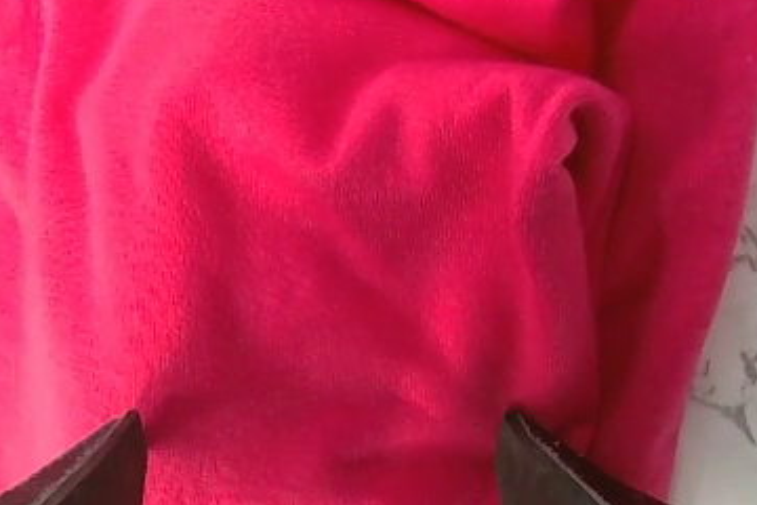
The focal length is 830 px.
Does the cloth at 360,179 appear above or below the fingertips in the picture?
Above.
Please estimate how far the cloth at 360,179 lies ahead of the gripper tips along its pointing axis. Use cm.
Approximately 1.9 cm.
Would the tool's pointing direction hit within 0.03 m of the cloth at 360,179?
no
